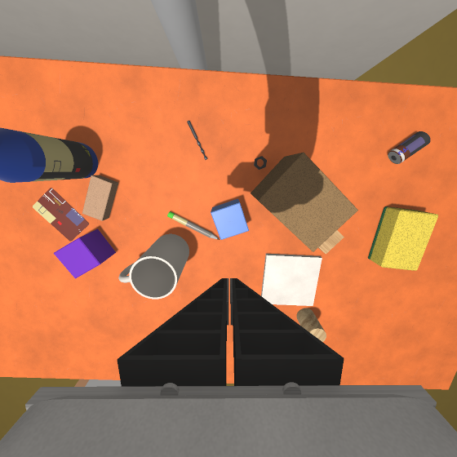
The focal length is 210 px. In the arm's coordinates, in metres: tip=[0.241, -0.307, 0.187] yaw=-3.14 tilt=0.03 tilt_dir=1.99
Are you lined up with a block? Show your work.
Block: at (229, 219)
Where the gripper would land: (227, 216)
Error right in the picture ≈ 0.004 m
Error up in the picture ≈ -0.004 m
Picture right, in the arm's axes = (cos(yaw), sin(yaw)) = (cos(-3.14), sin(-3.14)) = (-1.000, -0.002)
Picture up, in the arm's axes = (-sin(yaw), cos(yaw)) = (0.002, -1.000)
Move = error right × picture right + error up × picture up = 0.004 × (-1.000, -0.002) + (-0.004) × (0.002, -1.000) = (-0.004, 0.004) m
Target = tip + move = (0.241, -0.307) + (-0.004, 0.004) = (0.237, -0.303) m
Distance to move = √((-0.004)² + 0.004²) = 0.006 m
Lined up (within 0.02 m)? 0.006 < 0.02, so yes
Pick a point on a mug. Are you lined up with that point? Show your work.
Mug: at (155, 271)
Where the gripper would land: (227, 216)
Error right in the picture ≈ -0.126 m
Error up in the picture ≈ -0.099 m
Picture right, in the arm's axes = (cos(yaw), sin(yaw)) = (cos(-3.14), sin(-3.14)) = (-1.000, -0.002)
Picture up, in the arm's axes = (-sin(yaw), cos(yaw)) = (0.002, -1.000)
Move = error right × picture right + error up × picture up = -0.126 × (-1.000, -0.002) + (-0.099) × (0.002, -1.000) = (0.126, 0.099) m
Target = tip + move = (0.241, -0.307) + (0.126, 0.099) = (0.367, -0.208) m
Distance to move = √(0.126² + 0.099²) = 0.160 m
Lined up (within 0.02 m)? 0.160 ≥ 0.02, so no
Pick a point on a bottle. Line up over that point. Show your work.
Bottle: at (43, 157)
Where the gripper would land: (227, 216)
Error right in the picture ≈ -0.217 m
Error up in the picture ≈ 0.086 m
Picture right, in the arm's axes = (cos(yaw), sin(yaw)) = (cos(-3.14), sin(-3.14)) = (-1.000, -0.002)
Picture up, in the arm's axes = (-sin(yaw), cos(yaw)) = (0.002, -1.000)
Move = error right × picture right + error up × picture up = -0.217 × (-1.000, -0.002) + 0.086 × (0.002, -1.000) = (0.217, -0.086) m
Target = tip + move = (0.241, -0.307) + (0.217, -0.086) = (0.458, -0.393) m
Distance to move = √(0.217² + (-0.086)²) = 0.233 m
Lined up already (within 0.02 m)? 0.233 ≥ 0.02, so no
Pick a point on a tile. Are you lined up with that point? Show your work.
Tile: at (290, 279)
Where the gripper would land: (227, 216)
Error right in the picture ≈ 0.124 m
Error up in the picture ≈ -0.135 m
Picture right, in the arm's axes = (cos(yaw), sin(yaw)) = (cos(-3.14), sin(-3.14)) = (-1.000, -0.002)
Picture up, in the arm's axes = (-sin(yaw), cos(yaw)) = (0.002, -1.000)
Move = error right × picture right + error up × picture up = 0.124 × (-1.000, -0.002) + (-0.135) × (0.002, -1.000) = (-0.124, 0.135) m
Target = tip + move = (0.241, -0.307) + (-0.124, 0.135) = (0.117, -0.172) m
Distance to move = √((-0.124)² + 0.135²) = 0.183 m
Lined up (within 0.02 m)? 0.183 ≥ 0.02, so no
